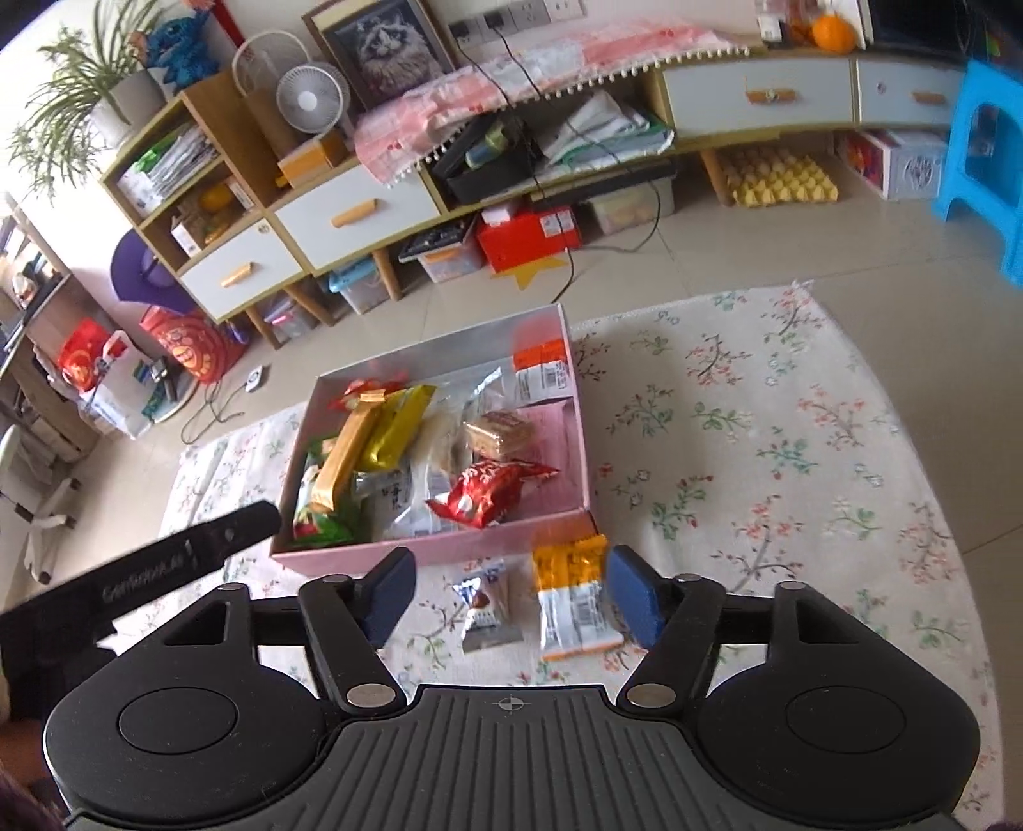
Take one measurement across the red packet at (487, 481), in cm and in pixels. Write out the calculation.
Actual size ≈ 3.7 cm
Edges: (474, 463), (510, 510)
Apparent size = √((510 − 474)² + (510 − 463)²) = 59 px
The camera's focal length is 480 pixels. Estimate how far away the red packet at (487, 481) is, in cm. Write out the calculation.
Depth = focal length × actual size ÷ apparent size = 480 × 3.7 ÷ 59 = 30.1 cm
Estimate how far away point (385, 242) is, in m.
1.036
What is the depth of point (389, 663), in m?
0.299
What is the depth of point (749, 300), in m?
0.375
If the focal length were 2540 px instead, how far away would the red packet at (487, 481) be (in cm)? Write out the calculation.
Depth = focal length × actual size ÷ apparent size = 2540 × 3.7 ÷ 59 = 159.3 cm
